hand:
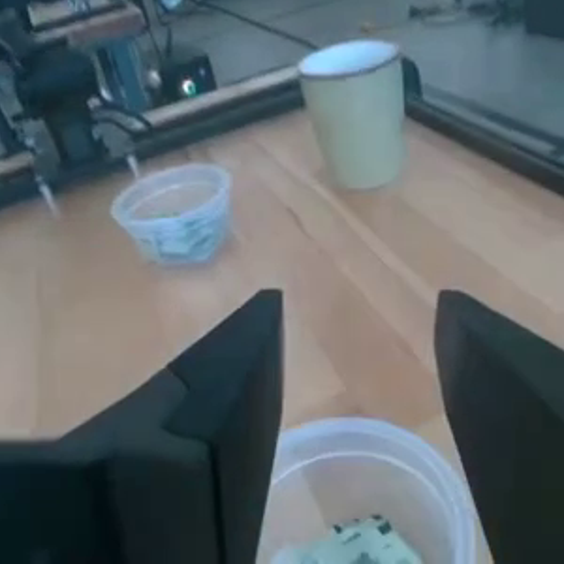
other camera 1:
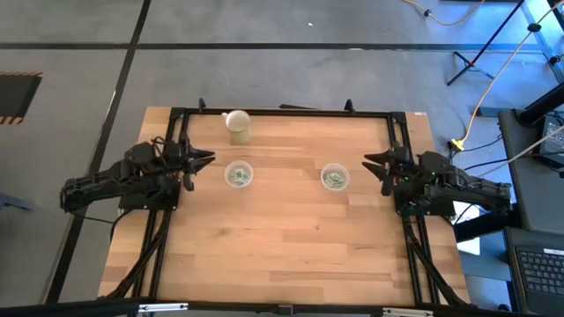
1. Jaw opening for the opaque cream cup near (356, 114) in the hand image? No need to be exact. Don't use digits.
Eight centimetres.
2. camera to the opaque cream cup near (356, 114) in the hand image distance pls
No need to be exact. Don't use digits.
Fifty-two centimetres.
